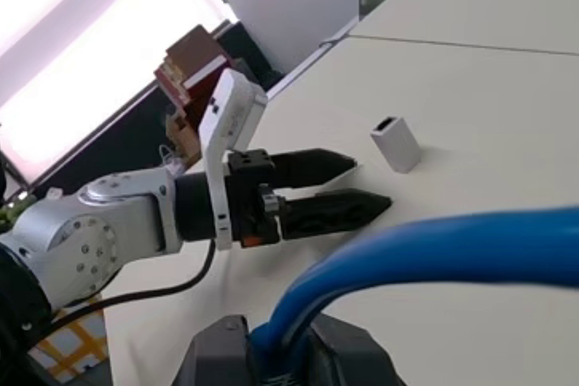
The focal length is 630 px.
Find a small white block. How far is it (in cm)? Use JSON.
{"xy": [396, 141], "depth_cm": 43.7}
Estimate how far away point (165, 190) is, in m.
0.433
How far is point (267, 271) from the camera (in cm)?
46.6
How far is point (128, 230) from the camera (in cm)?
42.3
